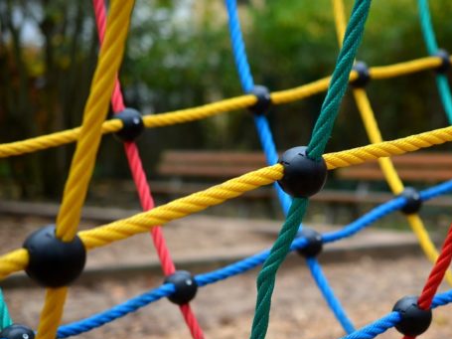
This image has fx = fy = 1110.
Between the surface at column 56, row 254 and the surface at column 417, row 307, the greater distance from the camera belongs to the surface at column 417, row 307.
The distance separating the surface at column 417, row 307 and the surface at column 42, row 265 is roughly fifty centimetres.
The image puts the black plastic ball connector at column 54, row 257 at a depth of one hundred two centimetres.
